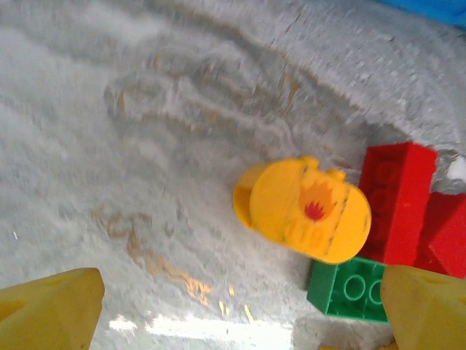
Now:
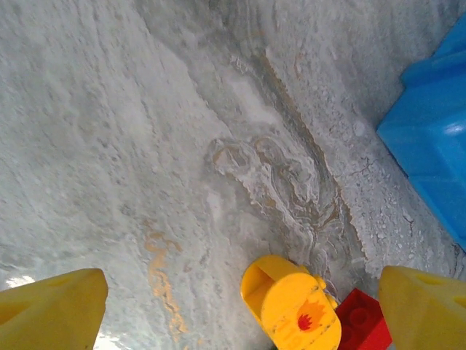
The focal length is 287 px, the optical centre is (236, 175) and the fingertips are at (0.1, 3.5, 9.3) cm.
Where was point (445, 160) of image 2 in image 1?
out of view
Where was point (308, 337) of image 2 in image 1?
[328, 223]
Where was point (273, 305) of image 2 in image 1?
[265, 213]
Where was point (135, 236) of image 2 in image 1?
[93, 232]
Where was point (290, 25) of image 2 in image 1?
out of view
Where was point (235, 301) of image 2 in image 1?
[242, 234]
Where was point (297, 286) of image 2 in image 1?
[280, 180]
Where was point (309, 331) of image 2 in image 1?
[325, 217]
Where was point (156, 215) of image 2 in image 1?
[100, 200]
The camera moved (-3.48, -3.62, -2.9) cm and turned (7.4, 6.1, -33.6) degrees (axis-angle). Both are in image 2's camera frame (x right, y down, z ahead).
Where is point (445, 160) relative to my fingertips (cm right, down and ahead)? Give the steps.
Match in image 1: out of view, so can't triangulate
Estimated depth ≈ 15.5 cm
Right of the camera = (x − centre x) × depth / focal length = (445 − 236) × 15.5 / 287 = 11.3 cm
Down from the camera = (y − centre y) × depth / focal length = (160 − 175) × 15.5 / 287 = -0.8 cm
Offset = (right, down, depth) − fingertips = (11.3, -0.8, 15.5) − (0.1, 3.5, 9.3) = (11.2, -4.3, 6.2) cm
Between the fingers? no
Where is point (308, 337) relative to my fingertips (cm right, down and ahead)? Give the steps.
Match in image 1: (328, 223)
Lens distortion: small
Without the rotation = (328, 223) rotated by (-7.4, -6.1, 33.6) degrees = (247, 294)
Disparity in x = 247 − 308 = -61 px
Pixels from centre = 247 − 236 = 11 px
Depth = (focal length × move right − pixels from centre × move ahead) / disparity = (287 × (-3.48) − 11 × (-2.9)) / (-61) = (-998.76 − (-31.9)) / (-61) = -966.86 / (-61) = 15.9 cm
Right of the camera = (x − centre x) × depth / focal length = (308 − 236) × 15.9 / 287 = 4.0 cm
Down from the camera = (y − centre y) × depth / focal length = (337 − 175) × 15.9 / 287 = 9.0 cm
Offset = (right, down, depth) − fingertips = (4.0, 9.0, 15.9) − (0.1, 3.5, 9.3) = (3.9, 5.5, 6.6) cm
Between the fingers? no
